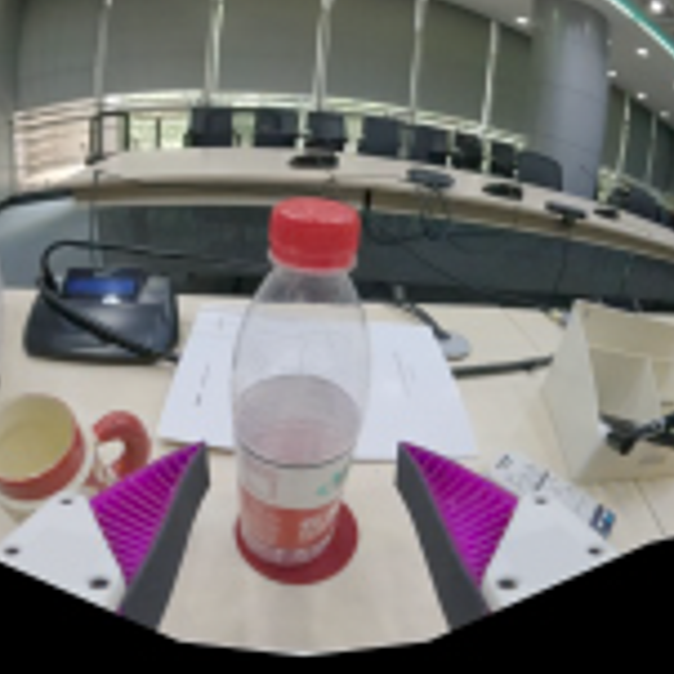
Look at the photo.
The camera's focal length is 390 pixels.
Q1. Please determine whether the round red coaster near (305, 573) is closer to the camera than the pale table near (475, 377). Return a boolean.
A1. true

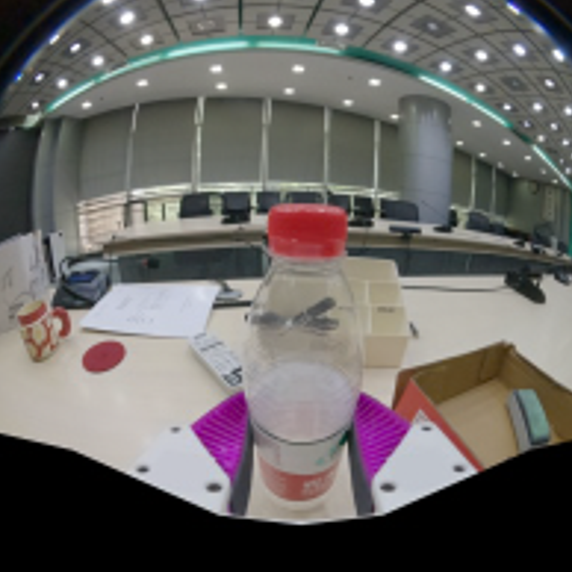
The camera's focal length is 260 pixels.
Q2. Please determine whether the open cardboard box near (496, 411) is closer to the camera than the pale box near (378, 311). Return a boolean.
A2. true

